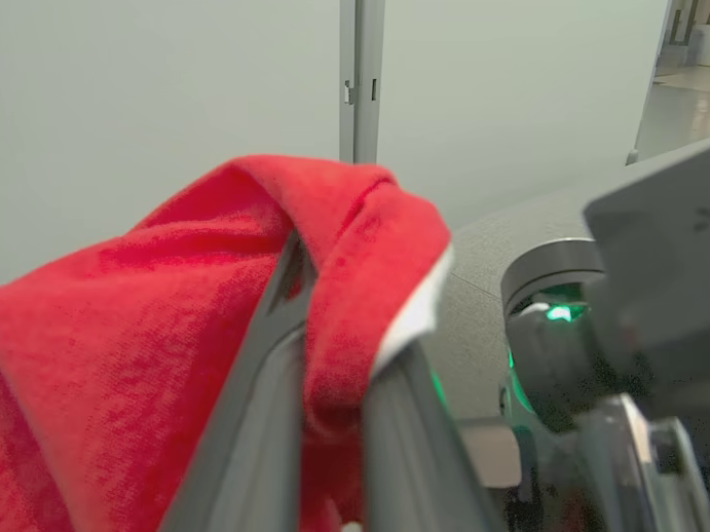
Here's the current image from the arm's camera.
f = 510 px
Prompt: Report the depth difference of the spot at (632, 115) with respect to the spot at (344, 90). (Unit: centimeters)
Response: 60.2cm.

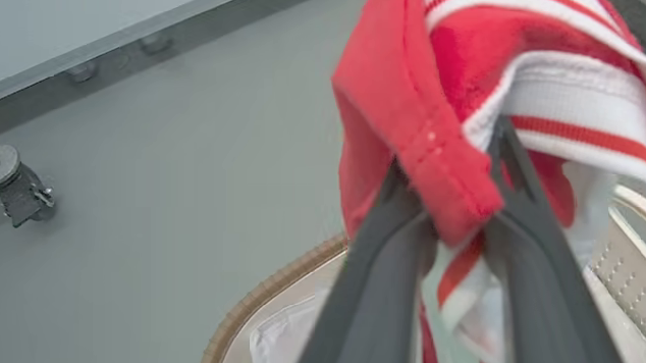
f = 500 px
Prompt: Report the depth difference of the spot at (86, 17) with respect to the spot at (160, 335). (Unit: centimeters)
Response: 8.6cm.

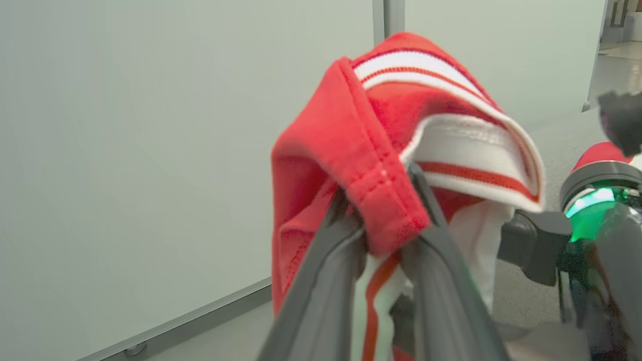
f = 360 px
Prompt: Report the depth difference of the spot at (258, 269) with respect to the spot at (14, 224). (Unit: centimeters)
Response: 23.9cm.

